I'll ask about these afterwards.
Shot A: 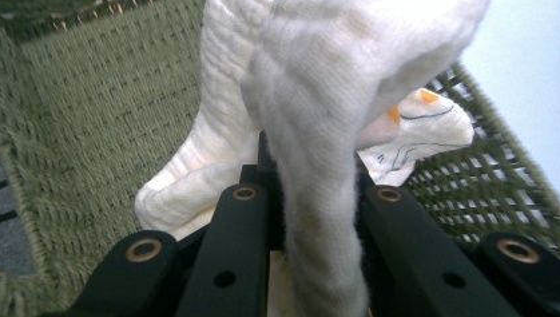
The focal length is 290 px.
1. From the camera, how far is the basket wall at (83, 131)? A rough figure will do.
Around 246 millimeters
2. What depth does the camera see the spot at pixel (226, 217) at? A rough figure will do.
Around 69 millimeters
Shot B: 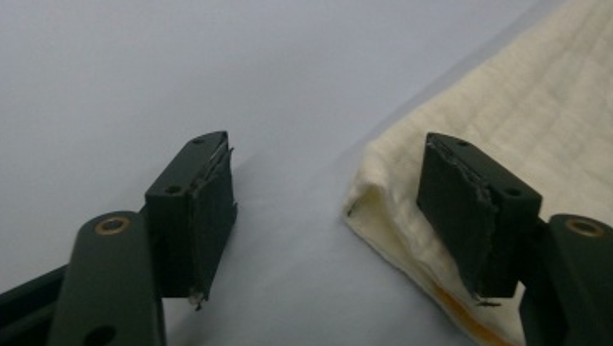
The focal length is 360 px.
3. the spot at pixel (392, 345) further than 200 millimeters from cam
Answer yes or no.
No
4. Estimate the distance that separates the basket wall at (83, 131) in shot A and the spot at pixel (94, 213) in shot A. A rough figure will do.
Around 71 millimeters
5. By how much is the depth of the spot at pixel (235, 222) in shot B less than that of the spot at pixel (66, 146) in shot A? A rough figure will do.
136 millimeters
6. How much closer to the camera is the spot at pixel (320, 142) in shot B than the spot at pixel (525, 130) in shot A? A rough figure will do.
174 millimeters
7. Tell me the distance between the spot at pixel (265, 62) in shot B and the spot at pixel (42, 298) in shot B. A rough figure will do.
Around 101 millimeters
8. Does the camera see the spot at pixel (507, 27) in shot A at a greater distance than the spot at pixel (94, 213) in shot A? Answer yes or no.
Yes
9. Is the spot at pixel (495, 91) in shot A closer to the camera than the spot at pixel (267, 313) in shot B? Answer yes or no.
No
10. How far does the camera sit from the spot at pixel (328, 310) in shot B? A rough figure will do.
Around 97 millimeters
